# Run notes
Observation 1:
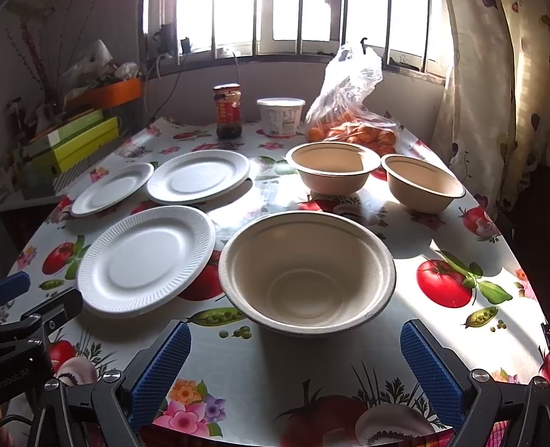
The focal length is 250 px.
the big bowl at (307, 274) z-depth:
9.1 inches
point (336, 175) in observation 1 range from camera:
11.5 inches
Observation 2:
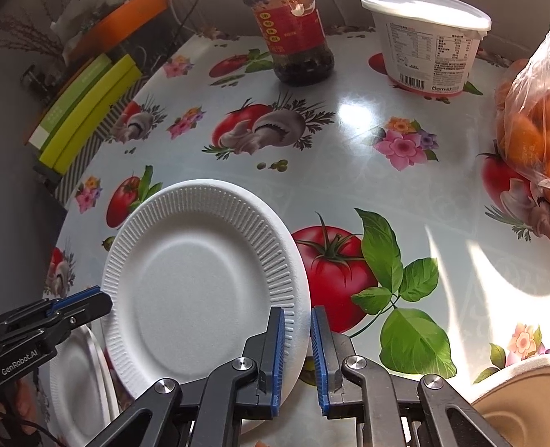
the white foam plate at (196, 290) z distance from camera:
6.1 inches
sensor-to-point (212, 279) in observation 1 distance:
9.1 inches
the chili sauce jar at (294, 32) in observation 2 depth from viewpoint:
7.2 inches
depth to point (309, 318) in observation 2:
4.6 inches
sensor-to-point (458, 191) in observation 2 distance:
5.3 inches
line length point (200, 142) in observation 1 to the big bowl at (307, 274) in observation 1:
19.3 inches
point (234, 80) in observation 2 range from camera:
11.7 inches
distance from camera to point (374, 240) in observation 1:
7.8 inches
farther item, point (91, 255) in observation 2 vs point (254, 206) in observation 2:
point (91, 255) in observation 2
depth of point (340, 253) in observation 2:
5.7 inches
